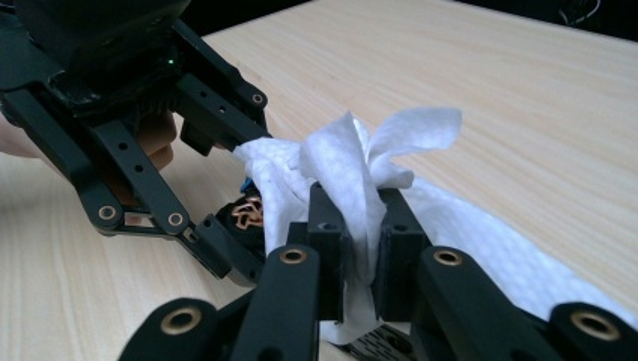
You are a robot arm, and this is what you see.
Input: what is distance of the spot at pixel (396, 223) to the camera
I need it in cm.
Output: 7.8
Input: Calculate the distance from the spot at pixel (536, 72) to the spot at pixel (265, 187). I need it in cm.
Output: 31.3
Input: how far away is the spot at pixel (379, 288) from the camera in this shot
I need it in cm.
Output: 8.0
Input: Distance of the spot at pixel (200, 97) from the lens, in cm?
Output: 14.3
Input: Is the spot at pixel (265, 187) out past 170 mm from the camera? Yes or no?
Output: No
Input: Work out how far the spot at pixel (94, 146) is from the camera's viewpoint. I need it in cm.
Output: 12.4
